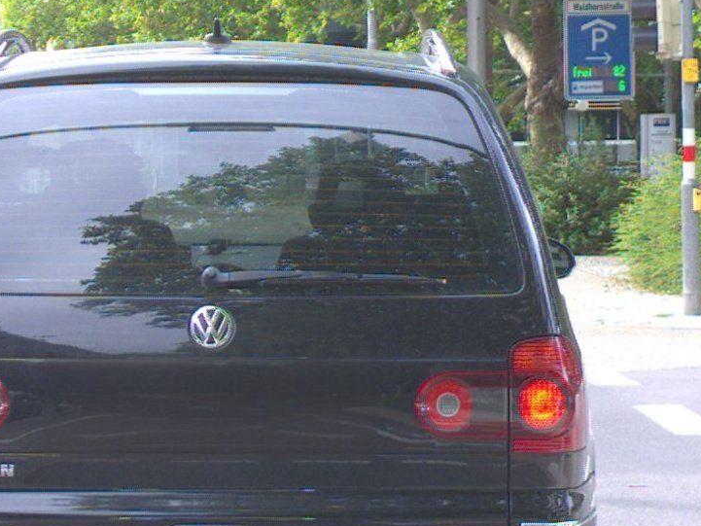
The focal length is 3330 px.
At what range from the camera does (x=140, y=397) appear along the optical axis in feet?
22.6

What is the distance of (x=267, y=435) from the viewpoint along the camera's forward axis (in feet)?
22.7

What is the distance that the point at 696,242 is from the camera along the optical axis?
32.5 m

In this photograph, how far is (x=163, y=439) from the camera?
6859mm

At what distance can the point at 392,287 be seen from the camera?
7543 mm

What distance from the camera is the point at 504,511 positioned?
6890mm

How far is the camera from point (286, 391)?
676 centimetres

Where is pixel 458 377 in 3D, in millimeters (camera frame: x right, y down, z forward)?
(222, 234, 6867)

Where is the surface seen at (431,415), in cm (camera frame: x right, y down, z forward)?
(17, 31, 688)

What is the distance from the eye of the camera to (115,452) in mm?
6832

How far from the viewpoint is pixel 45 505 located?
6.92 meters
